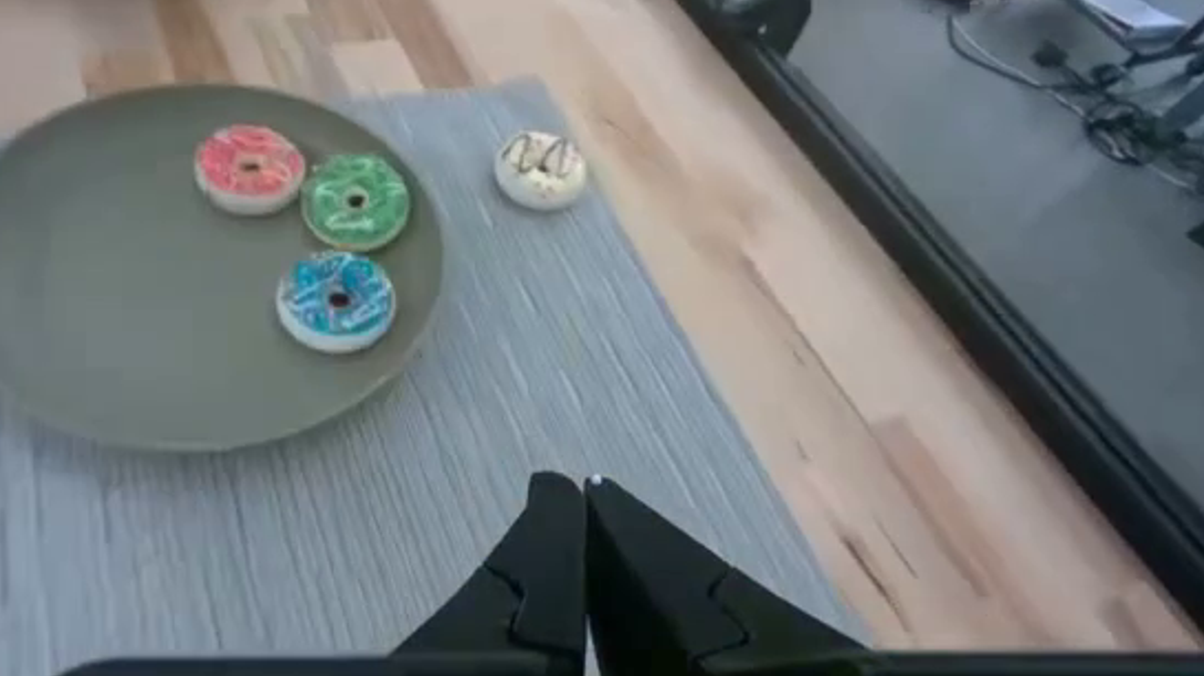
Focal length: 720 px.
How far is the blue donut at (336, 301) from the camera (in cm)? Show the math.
Physical size ≈ 4.8 cm
Edges: (277, 302), (394, 302)
Size in the image = 394 - 277 = 117 px
Distance = focal length · physical size / size in the image = 720 · 4.8 / 117 = 29.5 cm
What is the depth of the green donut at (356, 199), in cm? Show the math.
Physical size ≈ 4.9 cm
Edges: (301, 203), (409, 203)
Size in the image = 409 - 301 = 108 px
Distance = focal length · physical size / size in the image = 720 · 4.9 / 108 = 32.7 cm
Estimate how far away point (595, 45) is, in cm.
47.9
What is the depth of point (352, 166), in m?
0.336
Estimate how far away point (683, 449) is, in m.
0.325
